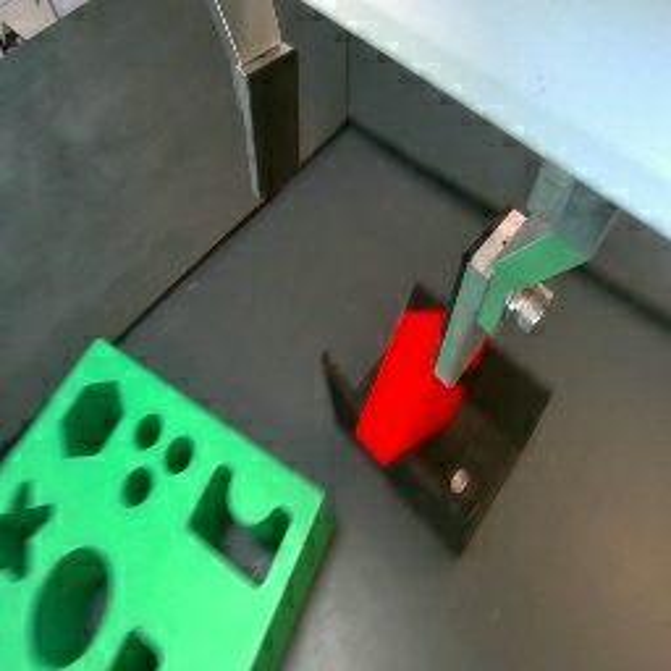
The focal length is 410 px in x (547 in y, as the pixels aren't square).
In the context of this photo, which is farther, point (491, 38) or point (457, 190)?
point (457, 190)

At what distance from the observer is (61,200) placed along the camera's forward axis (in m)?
0.38

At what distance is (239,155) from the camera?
17.69 inches

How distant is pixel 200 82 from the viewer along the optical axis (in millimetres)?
430

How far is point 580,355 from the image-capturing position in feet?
1.09

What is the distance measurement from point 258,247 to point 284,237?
0.096 ft

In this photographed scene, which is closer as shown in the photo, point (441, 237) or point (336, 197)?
point (441, 237)

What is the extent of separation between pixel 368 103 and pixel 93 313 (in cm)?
34.6

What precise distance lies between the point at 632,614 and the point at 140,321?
0.44m

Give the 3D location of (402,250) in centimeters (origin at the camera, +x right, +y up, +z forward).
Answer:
(7.4, 6.6, 40.9)

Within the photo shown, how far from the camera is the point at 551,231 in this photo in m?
0.09

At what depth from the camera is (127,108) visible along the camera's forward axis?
403 millimetres

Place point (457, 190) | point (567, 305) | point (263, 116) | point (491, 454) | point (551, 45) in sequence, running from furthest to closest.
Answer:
point (457, 190)
point (567, 305)
point (491, 454)
point (263, 116)
point (551, 45)

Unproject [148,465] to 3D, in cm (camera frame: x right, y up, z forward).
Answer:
(-12.8, -6.8, 29.1)

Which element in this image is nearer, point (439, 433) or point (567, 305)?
point (439, 433)

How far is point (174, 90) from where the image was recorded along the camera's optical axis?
41.9 cm

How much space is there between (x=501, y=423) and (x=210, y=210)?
325 millimetres

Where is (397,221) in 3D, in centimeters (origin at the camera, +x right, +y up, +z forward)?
(7.2, 9.1, 42.8)

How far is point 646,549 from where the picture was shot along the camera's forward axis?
26.5 cm

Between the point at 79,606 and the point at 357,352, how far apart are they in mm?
257

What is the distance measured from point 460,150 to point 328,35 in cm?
19.7

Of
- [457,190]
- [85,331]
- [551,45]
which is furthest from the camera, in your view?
[457,190]

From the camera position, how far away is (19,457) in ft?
1.02
